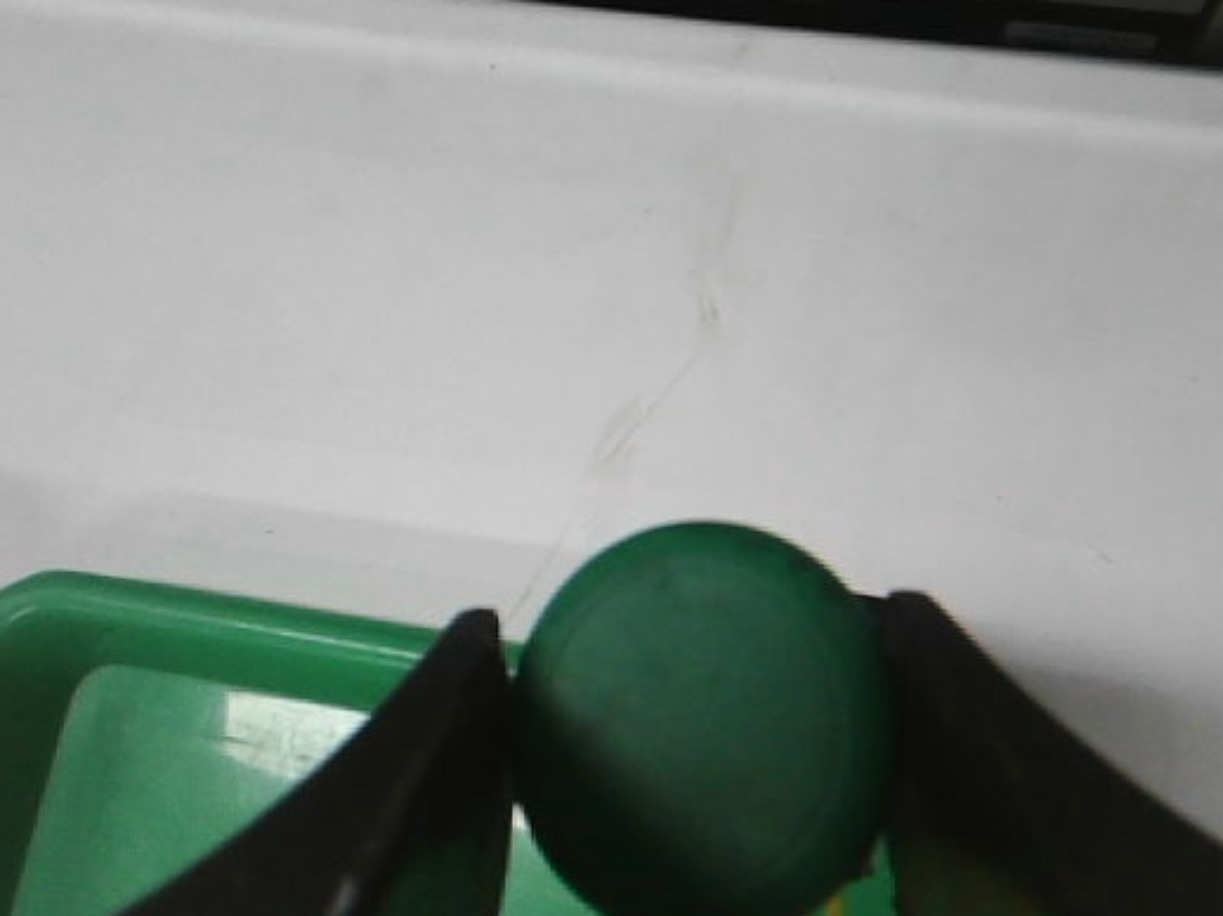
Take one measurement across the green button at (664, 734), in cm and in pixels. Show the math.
True span ≈ 3.2 cm
Endpoints: (518, 734), (888, 734)
Apparent span = 888 − 518 = 370 px
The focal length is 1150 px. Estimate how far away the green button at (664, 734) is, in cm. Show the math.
Depth = focal length × true span / apparent span = 1150 × 3.2 / 370 = 9.9 cm
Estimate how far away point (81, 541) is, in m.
0.29
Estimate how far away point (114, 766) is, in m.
0.28
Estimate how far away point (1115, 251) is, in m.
0.29
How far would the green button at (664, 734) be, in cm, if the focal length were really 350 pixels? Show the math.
Depth = focal length × true span / apparent span = 350 × 3.2 / 370 = 3.0 cm
